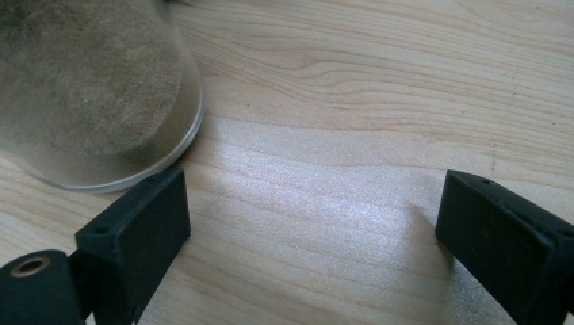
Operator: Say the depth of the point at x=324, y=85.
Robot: About 16.1 centimeters.
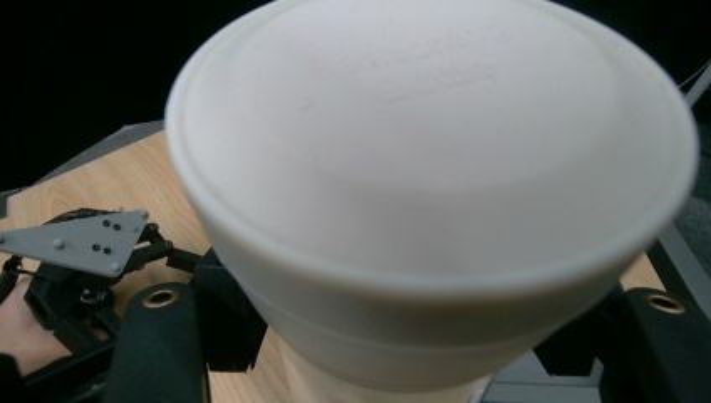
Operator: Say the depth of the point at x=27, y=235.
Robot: About 23.6 centimeters.
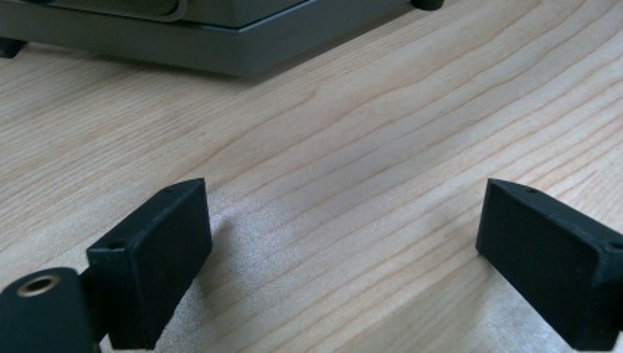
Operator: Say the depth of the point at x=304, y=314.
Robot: About 10.2 centimeters.
